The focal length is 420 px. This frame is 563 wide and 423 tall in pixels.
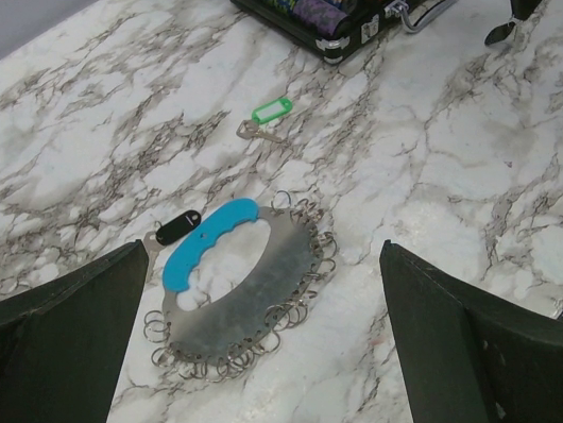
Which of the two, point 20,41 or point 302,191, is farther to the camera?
point 20,41

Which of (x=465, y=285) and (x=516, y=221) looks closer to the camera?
(x=465, y=285)

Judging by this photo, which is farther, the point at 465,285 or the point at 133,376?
the point at 133,376

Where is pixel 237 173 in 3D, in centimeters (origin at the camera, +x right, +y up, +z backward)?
(-4.7, 4.0, -43.8)

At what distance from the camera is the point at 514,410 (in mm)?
68

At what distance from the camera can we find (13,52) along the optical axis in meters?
0.583

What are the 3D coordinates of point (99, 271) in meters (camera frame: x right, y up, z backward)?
(-0.050, -0.017, -0.114)

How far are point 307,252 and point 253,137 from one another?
149mm

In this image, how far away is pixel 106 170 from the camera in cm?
46.2

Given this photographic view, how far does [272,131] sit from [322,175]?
8.1 cm

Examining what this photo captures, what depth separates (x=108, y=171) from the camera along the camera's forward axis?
18.13 inches

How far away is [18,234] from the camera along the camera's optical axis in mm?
436

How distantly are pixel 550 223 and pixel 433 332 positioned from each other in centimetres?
34.0

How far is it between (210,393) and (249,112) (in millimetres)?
296

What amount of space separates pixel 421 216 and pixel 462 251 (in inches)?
1.89

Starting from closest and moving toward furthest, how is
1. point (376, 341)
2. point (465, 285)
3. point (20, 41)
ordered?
point (465, 285)
point (376, 341)
point (20, 41)

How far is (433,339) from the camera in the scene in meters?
0.102

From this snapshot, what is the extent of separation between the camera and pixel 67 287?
0.102m

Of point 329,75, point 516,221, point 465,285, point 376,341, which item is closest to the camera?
point 465,285

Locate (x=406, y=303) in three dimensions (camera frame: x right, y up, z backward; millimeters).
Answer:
(37, -27, -124)

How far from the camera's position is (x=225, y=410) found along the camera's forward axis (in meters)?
0.334

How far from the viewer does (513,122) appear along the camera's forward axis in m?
0.427

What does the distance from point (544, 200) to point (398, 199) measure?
0.435 ft
